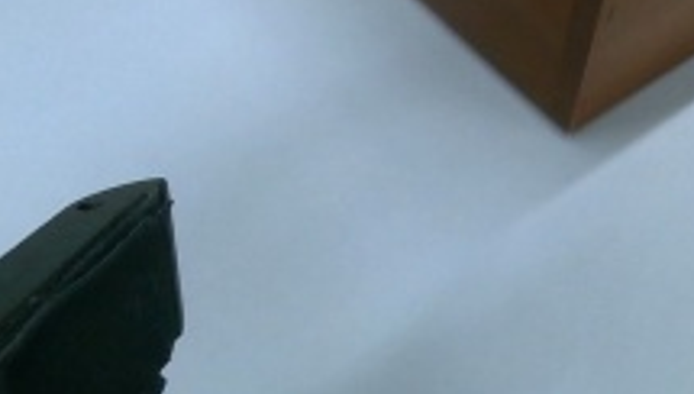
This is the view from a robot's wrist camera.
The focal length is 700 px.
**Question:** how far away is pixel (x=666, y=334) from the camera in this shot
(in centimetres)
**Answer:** 14.3

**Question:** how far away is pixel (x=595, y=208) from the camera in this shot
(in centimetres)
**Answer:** 16.0

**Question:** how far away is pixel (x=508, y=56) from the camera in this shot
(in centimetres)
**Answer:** 17.4

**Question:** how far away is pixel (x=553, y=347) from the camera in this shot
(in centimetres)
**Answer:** 14.4

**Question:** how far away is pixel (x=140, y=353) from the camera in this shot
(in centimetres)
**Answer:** 8.6

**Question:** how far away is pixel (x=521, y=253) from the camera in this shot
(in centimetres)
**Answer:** 15.6

